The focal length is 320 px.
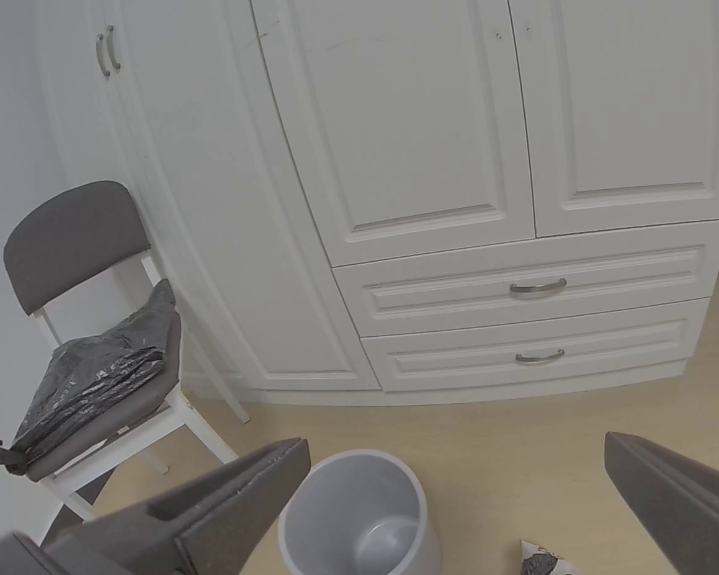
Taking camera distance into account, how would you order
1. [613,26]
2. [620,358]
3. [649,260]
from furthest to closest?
[620,358]
[649,260]
[613,26]

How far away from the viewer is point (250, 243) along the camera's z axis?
695 mm

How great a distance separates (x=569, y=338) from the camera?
576 mm

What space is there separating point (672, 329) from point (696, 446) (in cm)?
27.6

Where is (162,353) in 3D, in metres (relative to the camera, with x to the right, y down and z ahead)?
(-0.337, 0.108, 0.517)

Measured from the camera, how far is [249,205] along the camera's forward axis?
644 millimetres

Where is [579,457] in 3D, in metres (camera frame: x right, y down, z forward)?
(0.446, 0.376, 0.527)

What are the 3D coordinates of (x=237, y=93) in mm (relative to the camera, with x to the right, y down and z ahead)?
(-237, -340, 528)

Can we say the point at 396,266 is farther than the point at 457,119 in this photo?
Yes

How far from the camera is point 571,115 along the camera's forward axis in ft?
1.228

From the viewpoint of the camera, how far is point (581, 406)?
2.044 ft

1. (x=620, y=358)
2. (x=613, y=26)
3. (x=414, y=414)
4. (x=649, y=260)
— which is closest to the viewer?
(x=613, y=26)

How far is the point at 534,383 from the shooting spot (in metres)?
0.677

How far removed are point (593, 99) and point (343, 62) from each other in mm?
395

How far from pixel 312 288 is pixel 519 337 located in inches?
17.98

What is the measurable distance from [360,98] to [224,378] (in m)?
0.925

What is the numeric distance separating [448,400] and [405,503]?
322mm

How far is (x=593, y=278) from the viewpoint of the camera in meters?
0.490

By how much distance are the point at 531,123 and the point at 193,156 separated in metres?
0.641

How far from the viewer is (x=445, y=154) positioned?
476 millimetres

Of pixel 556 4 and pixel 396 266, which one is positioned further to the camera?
pixel 396 266

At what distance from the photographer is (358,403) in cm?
89.9
